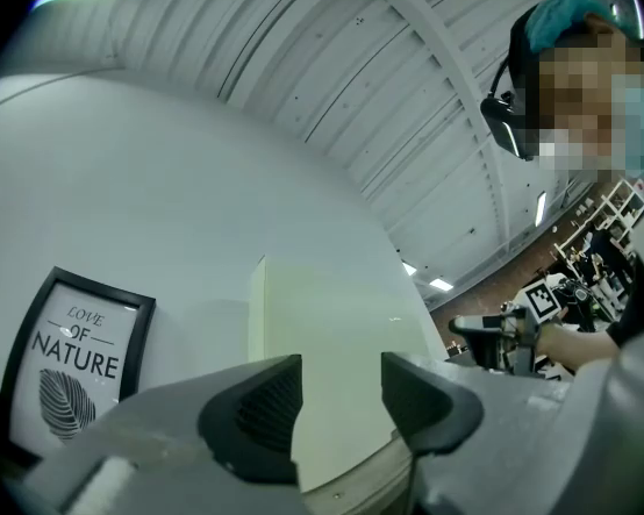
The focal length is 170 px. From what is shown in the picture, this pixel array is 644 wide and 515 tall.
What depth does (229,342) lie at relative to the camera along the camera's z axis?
0.206 meters

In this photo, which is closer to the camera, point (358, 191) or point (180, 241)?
point (180, 241)

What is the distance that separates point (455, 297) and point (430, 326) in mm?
5211

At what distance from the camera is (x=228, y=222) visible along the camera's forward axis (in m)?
0.337

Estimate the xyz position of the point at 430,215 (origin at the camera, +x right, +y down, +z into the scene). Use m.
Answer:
(1.464, -0.587, 2.099)

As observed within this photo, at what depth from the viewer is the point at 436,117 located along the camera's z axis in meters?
1.145

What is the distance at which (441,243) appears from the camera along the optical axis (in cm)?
265.0

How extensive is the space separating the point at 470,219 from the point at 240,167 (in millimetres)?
3202

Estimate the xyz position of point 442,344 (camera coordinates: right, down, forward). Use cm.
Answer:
(45.4, 33.2, 53.2)

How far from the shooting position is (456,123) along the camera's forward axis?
3.858 ft

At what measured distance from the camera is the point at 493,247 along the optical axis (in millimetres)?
3159

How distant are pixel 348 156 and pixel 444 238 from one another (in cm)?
224.2

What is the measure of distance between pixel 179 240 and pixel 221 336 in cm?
17.1

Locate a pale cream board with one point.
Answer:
(334, 314)

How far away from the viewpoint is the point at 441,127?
1.211 meters

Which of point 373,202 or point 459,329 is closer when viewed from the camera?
point 459,329

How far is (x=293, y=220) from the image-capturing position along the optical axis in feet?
1.579

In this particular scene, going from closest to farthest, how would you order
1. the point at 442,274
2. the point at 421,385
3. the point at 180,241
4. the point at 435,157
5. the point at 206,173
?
the point at 421,385
the point at 180,241
the point at 206,173
the point at 435,157
the point at 442,274
